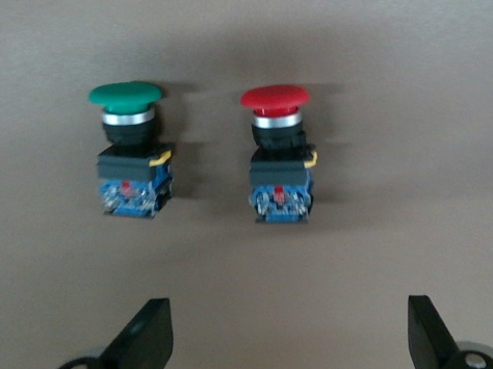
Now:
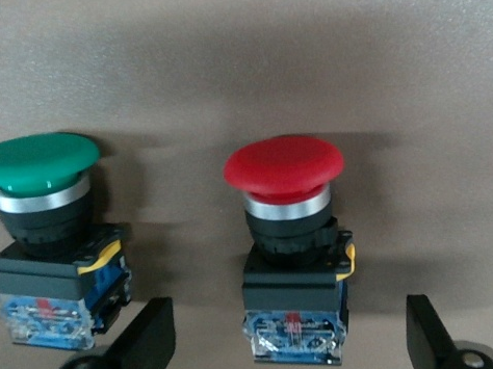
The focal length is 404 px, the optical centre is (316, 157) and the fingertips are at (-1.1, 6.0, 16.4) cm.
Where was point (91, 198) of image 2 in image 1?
[154, 122]
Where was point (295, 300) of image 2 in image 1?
[280, 179]
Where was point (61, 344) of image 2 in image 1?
[135, 213]
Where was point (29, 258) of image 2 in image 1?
[119, 155]
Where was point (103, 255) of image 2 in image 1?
[163, 156]
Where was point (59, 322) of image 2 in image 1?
[135, 198]
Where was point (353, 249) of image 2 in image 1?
[315, 153]
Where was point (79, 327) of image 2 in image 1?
[147, 201]
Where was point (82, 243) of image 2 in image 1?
[149, 150]
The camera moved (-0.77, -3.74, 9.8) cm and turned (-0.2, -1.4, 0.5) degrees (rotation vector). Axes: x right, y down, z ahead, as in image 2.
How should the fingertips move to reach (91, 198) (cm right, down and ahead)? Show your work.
In image 1: (154, 122)
Lens distortion: small
With the camera's turn undone = (154, 122) rotated by (0.2, 1.4, -0.5) degrees = (165, 122)
Parallax in y = 122 - 198 = -76 px
Pixels from centre = 122 - 157 = -35 px
Depth = (focal length * move down - pixels from centre * move ahead) / parallax = (404 * (-3.74) - (-35) * 9.8) / (-76) = (-1510.96 - (-343)) / (-76) = -1167.96 / (-76) = 15.4 cm
Right of the camera = (x - centre x) * depth / focal length = (91 - 316) * 15.4 / 404 = -8.6 cm
Down from the camera = (y - centre y) * depth / focal length = (198 - 157) * 15.4 / 404 = 1.6 cm
From the fingertips = (right, down, depth) - fingertips = (-8.6, 1.6, 15.4) - (-1.1, 6.0, 16.4) = (-7.5, -4.4, -1.0) cm
Between the fingers? no
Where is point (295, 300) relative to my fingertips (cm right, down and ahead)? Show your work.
In image 1: (280, 179)
Lens distortion: small
With the camera's turn undone = (280, 179) rotated by (0.2, 1.4, -0.5) degrees = (290, 178)
Parallax in y = 178 - 300 = -122 px
Pixels from centre = 178 - 157 = 21 px
Depth = (focal length * move down - pixels from centre * move ahead) / parallax = (404 * (-3.74) - 21 * 9.8) / (-122) = (-1510.96 - 205.8) / (-122) = -1716.76 / (-122) = 14.1 cm
Right of the camera = (x - centre x) * depth / focal length = (295 - 316) * 14.1 / 404 = -0.7 cm
Down from the camera = (y - centre y) * depth / focal length = (300 - 157) * 14.1 / 404 = 5.0 cm
From the fingertips = (right, down, depth) - fingertips = (-0.7, 5.0, 14.1) - (-1.1, 6.0, 16.4) = (0.4, -1.0, -2.3) cm
Between the fingers? maybe
